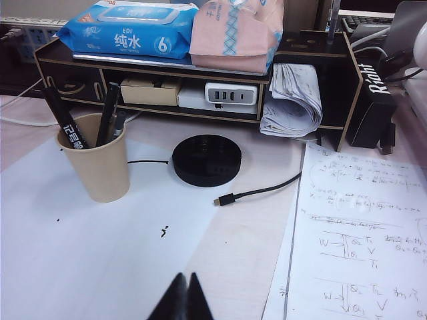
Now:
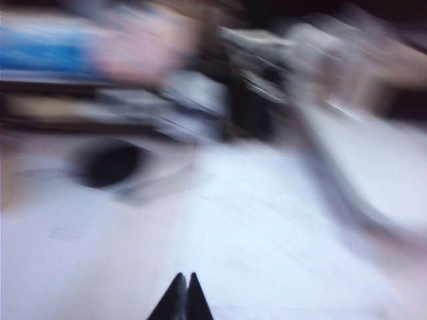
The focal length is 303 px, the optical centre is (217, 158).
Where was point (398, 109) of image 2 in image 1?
out of view
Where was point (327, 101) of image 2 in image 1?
out of view
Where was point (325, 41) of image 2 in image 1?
out of view
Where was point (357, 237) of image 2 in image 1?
out of view
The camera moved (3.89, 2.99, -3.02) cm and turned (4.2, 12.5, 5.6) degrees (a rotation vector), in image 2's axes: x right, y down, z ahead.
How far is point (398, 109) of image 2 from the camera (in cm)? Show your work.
In image 1: out of view, so can't triangulate
Depth ≈ 52.6 cm
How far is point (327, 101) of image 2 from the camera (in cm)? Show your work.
In image 1: out of view, so can't triangulate
Depth ≈ 54.7 cm
